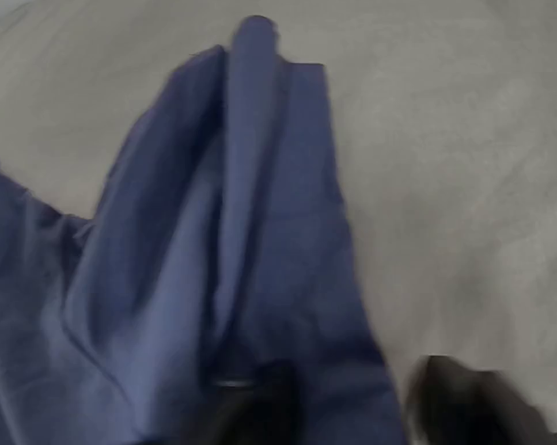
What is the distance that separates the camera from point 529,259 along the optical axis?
0.10 metres

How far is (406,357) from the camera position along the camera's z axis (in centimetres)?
9.9

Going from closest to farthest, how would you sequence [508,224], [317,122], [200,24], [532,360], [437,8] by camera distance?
[532,360] → [508,224] → [317,122] → [437,8] → [200,24]

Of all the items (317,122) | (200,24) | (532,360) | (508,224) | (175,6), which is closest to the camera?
(532,360)

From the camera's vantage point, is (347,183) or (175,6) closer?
(347,183)

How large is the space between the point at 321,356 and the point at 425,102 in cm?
13.0

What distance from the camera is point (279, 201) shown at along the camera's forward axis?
0.451ft

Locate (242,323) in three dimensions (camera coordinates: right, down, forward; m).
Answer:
(-0.015, 0.038, 0.121)

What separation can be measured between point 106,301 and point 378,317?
0.11m

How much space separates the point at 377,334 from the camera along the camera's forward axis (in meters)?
0.10

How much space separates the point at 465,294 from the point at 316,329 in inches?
2.21

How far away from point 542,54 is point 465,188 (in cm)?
14.1

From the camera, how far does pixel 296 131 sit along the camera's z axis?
0.499 ft

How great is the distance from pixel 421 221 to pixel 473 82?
0.10 m

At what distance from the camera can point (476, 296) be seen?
10.1 centimetres

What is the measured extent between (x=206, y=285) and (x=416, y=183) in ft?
0.31

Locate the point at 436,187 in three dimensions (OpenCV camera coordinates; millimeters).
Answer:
(65, -15, 125)

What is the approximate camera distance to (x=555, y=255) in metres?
0.10

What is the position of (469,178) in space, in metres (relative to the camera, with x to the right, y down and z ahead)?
(0.081, -0.020, 0.123)

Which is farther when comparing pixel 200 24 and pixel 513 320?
pixel 200 24

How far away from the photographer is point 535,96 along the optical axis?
0.447ft

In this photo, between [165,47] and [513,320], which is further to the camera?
[165,47]

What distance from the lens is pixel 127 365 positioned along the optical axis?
0.377 feet
